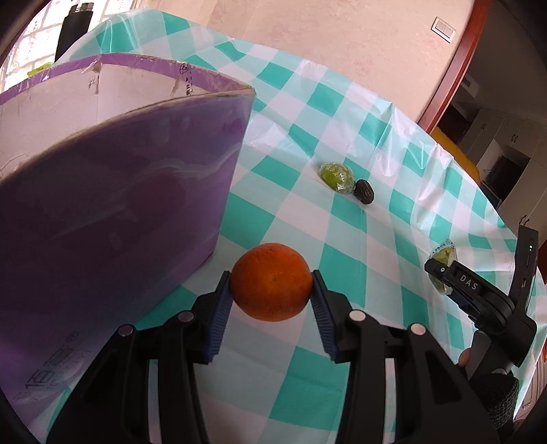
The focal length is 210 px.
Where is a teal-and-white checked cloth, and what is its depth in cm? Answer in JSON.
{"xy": [272, 387], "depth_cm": 10.3}
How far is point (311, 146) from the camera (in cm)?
34.9
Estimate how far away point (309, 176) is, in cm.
30.5
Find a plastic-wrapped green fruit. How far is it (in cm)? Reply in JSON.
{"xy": [338, 176], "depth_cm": 29.4}
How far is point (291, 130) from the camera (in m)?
0.337
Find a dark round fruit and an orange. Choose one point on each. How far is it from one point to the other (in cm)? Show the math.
Dark round fruit: at (363, 191), depth ~ 29.8 cm
Orange: at (270, 279), depth ~ 9.9 cm
Gap across the image ~ 15.9 cm
Depth gap = 29.8 - 9.9 = 19.9 cm
Straight-line distance = sqrt(gap across the image**2 + depth gap**2) = sqrt(15.9**2 + 19.9**2) = 25.5 cm
